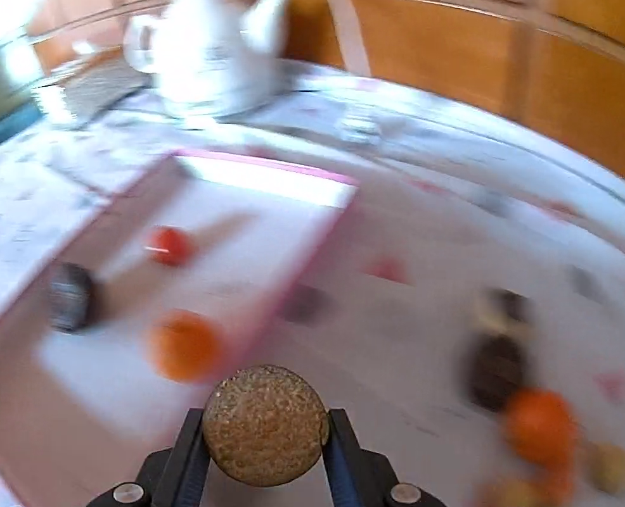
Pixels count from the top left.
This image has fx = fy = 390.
Query: Figure out the depth difference between the spot at [347, 309] and the closer spot at [236, 421]
Result: 144 mm
Query: need distance the spot at [222, 174] to the spot at [236, 421]
Result: 277 mm
Query: For this image, determine the depth of the spot at [314, 409].
Result: 101 mm
Query: Along the viewing direction, how far away is the spot at [523, 264]?
Result: 261 mm
Query: Can you tell how far the spot at [222, 174] is from the camera?
Result: 340 mm
Query: What depth would a depth sensor at the camera report for the spot at [334, 152]?
Result: 345 mm
Query: Distance of the spot at [471, 375] from the lens?
Result: 193 mm
